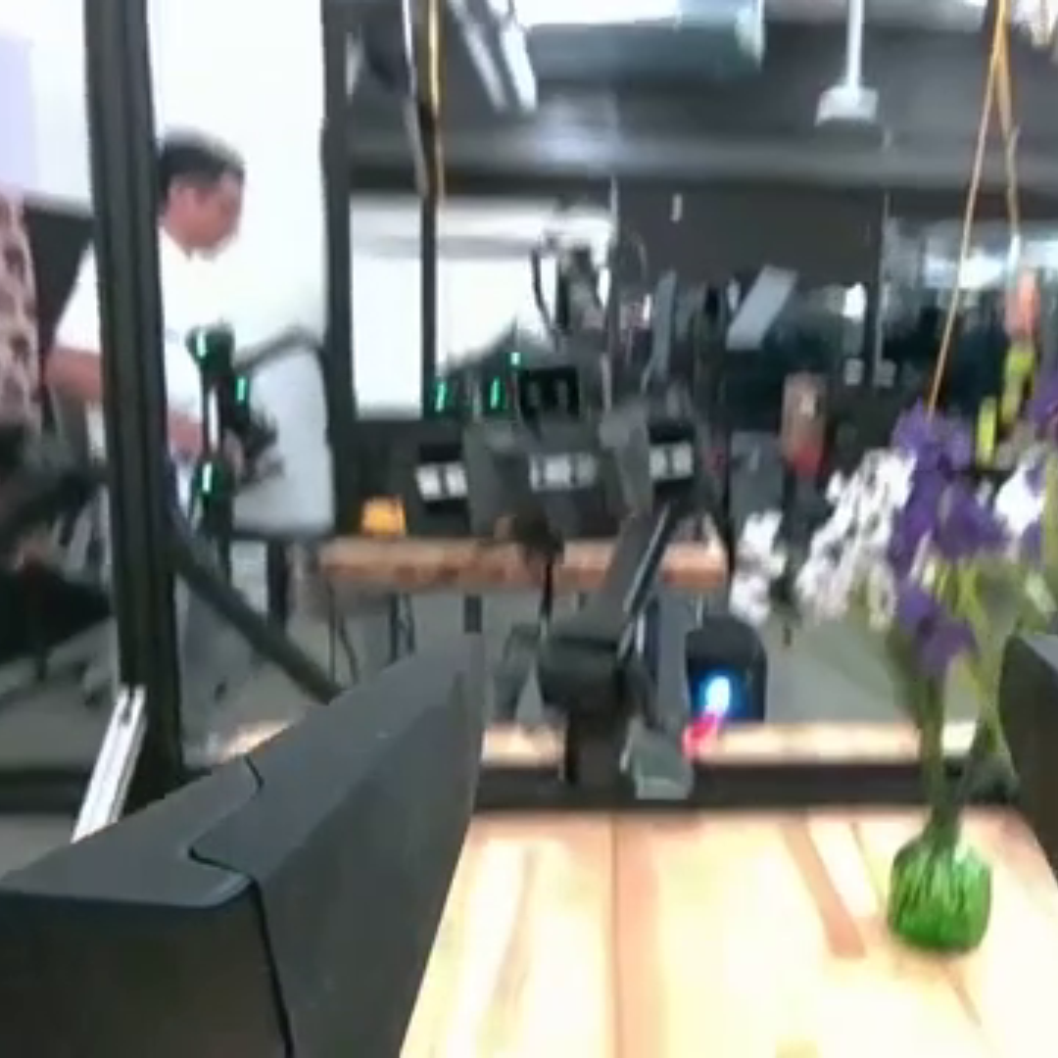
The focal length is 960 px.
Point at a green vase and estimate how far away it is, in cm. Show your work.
Position in the image: (938, 868)
Endpoints: (935, 951), (946, 828)
Span in the image = √((946 − 935)² + (951 − 828)²) = 123 px
Actual span ≈ 8.0 cm
Distance from the camera = focal length × actual span ÷ span in the image = 960 × 8.0 ÷ 123 = 62.4 cm
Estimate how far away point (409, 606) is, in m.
1.898
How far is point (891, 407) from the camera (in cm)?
419.3
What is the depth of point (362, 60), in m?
2.109
